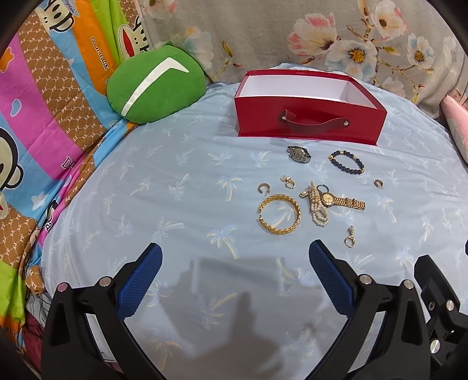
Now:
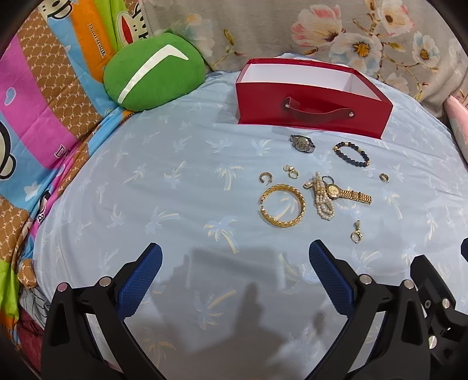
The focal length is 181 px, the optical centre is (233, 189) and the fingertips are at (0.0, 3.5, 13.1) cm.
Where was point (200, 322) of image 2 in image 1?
[204, 323]
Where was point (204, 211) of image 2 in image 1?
[207, 220]
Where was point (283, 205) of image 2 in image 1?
[280, 213]
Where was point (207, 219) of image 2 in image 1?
[210, 228]
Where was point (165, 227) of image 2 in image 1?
[171, 236]
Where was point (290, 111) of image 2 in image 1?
[287, 123]
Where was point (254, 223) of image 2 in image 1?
[253, 231]
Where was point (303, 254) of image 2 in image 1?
[298, 258]
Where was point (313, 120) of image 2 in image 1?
[309, 130]
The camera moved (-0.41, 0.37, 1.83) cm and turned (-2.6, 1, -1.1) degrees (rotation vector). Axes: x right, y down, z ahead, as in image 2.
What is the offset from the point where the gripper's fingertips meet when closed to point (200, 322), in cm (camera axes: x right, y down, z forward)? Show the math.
Match in image 1: (204, 323)
Lens distortion: too large to triangulate
Depth ≈ 14.4 cm
Right of the camera ≈ -3.4 cm
Down from the camera ≈ 13.5 cm
From the fingertips = (right, down, depth) - fingertips = (-3.4, 13.5, 14.4) - (0.0, 3.5, 13.1) = (-3.4, 10.0, 1.3) cm
Would the fingertips close on that exact spot? no
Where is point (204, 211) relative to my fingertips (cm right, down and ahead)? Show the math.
Match in image 1: (207, 220)
Lens distortion: small
With the camera's turn undone = (207, 220) rotated by (2.6, -1, 1.1) degrees = (203, 211)
Parallax in x = 203 - 204 = -1 px, too small to triangulate
Depth ≈ 23.1 cm
Right of the camera = (x - centre x) × depth / focal length = (204 - 233) × 23.1 / 181 = -3.7 cm
Down from the camera = (y - centre y) × depth / focal length = (211 - 189) × 23.1 / 181 = 2.8 cm
From the fingertips = (right, down, depth) - fingertips = (-3.7, 2.8, 23.1) - (0.0, 3.5, 13.1) = (-3.7, -0.7, 10.0) cm
Would the fingertips close on that exact spot? no
